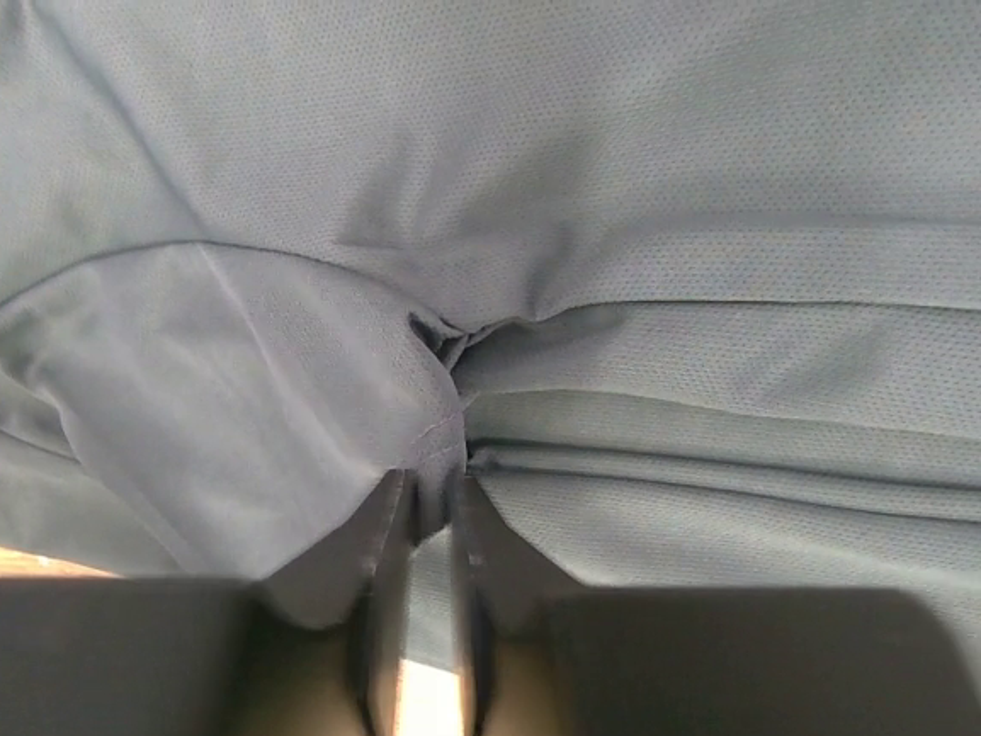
(1) Sideways move to line up with the cloth at (635, 262), please.
Solution: Right: 47 mm.
(2) what's the forward distance to the cloth at (635, 262) from the fingertips along the gripper's pointing direction
Solution: 39 mm.
